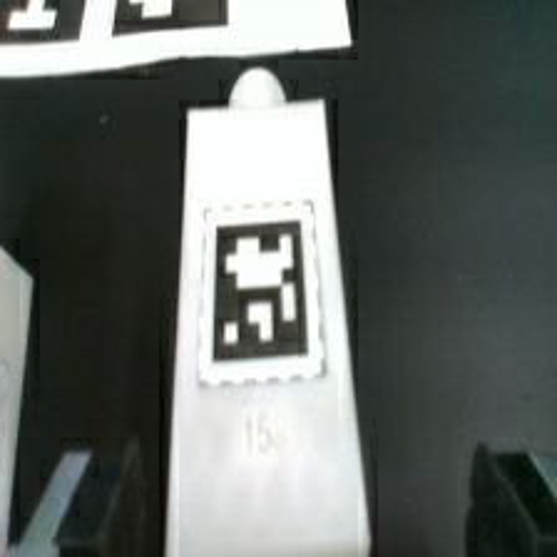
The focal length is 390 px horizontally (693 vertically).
<question>Based on this photo, what's the distance between the spot at pixel (448, 520) and the spot at pixel (80, 41)? Answer in cm. Answer in a sentence.</question>
<answer>It's about 16.3 centimetres.</answer>
<question>Could you figure out which of the spot at pixel (448, 520) and the spot at pixel (38, 257) is farther away? Tell me briefly.</question>
<answer>Probably the spot at pixel (38, 257).</answer>
<question>the depth at the spot at pixel (428, 207)? Answer in cm. Answer in a sentence.</question>
<answer>I'd say 13.3 centimetres.</answer>
<question>The spot at pixel (177, 506) and the spot at pixel (80, 152): which is further from the camera? Answer in a sentence.</question>
<answer>My answer is the spot at pixel (80, 152).</answer>
<question>Is the spot at pixel (80, 41) more distant from the camera than 30 centimetres? (Y/N)</question>
<answer>N</answer>
<question>Can you tell how far the spot at pixel (279, 38) is from the camera? Answer in cm. Tell me briefly.</question>
<answer>Roughly 16.0 centimetres from the viewpoint.</answer>
